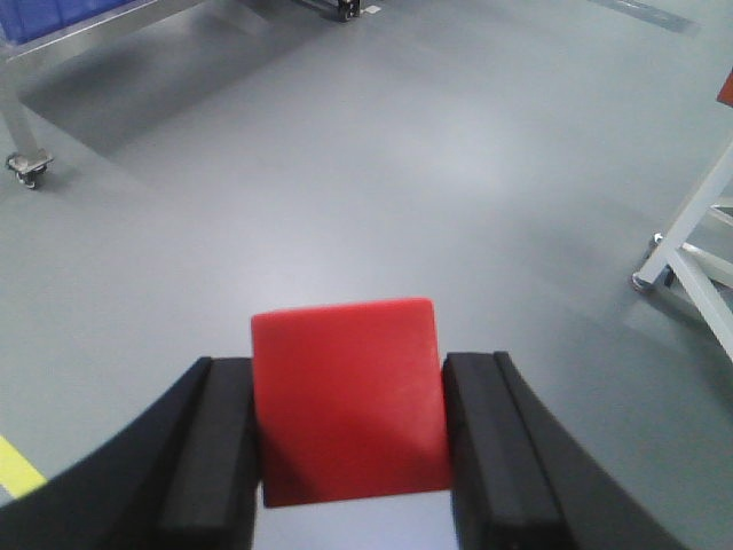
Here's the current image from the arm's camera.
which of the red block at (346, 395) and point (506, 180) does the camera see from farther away Point (506, 180)
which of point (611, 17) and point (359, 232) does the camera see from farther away Point (611, 17)
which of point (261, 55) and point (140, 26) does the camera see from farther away Point (261, 55)
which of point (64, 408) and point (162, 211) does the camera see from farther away Point (162, 211)
